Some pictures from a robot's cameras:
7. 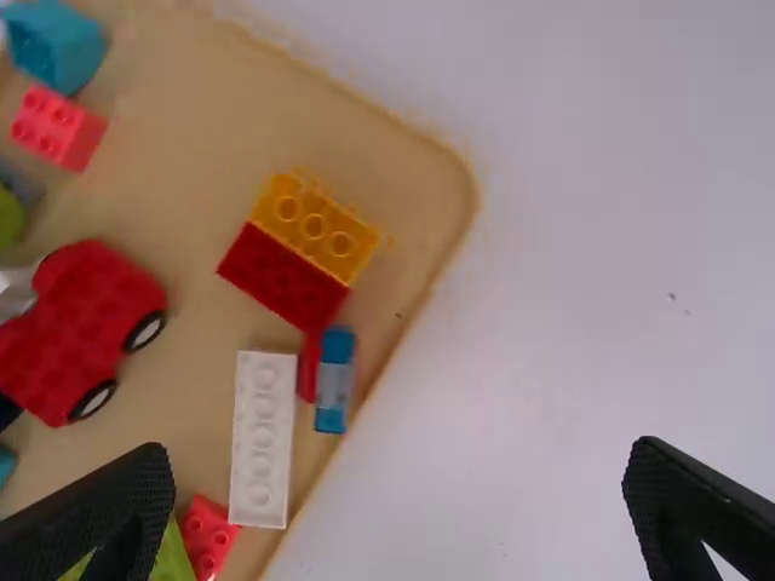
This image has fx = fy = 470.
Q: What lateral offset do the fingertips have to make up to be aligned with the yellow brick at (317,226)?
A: Left by 42 mm
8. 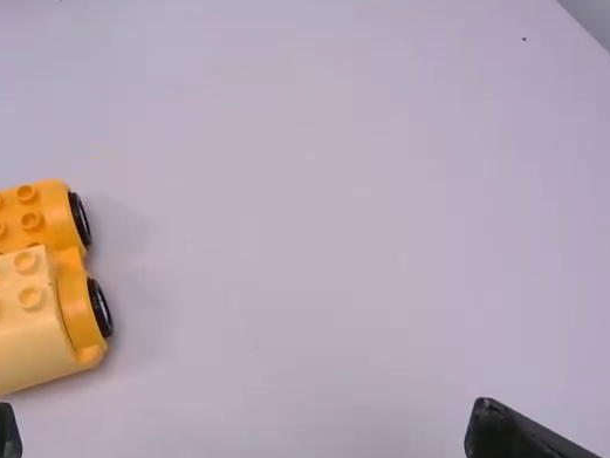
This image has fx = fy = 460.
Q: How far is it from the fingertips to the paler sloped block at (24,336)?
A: 112 mm
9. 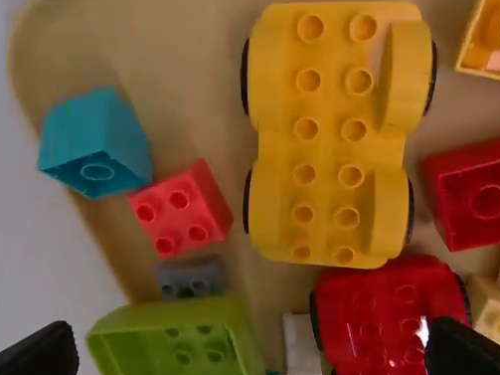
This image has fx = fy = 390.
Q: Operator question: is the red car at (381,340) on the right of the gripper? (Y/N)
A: Y
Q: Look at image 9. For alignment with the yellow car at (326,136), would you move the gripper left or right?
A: Right
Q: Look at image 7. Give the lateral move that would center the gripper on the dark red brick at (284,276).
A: Left by 59 mm
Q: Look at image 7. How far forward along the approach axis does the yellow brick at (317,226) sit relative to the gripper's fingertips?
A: 166 mm
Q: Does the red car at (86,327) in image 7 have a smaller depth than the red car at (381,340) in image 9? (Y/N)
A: N
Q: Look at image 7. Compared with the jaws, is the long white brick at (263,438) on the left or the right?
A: Left
